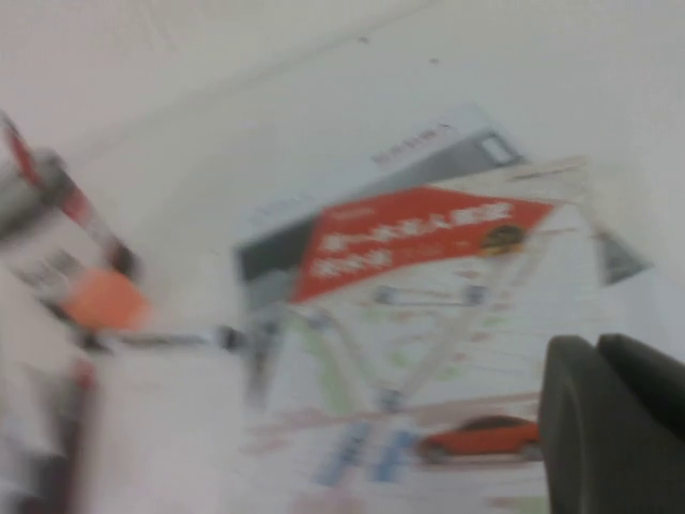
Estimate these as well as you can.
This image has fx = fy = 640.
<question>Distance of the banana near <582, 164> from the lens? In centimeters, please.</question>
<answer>Banana not found.</answer>
<question>red map booklet visible?</question>
<answer>Yes.</answer>
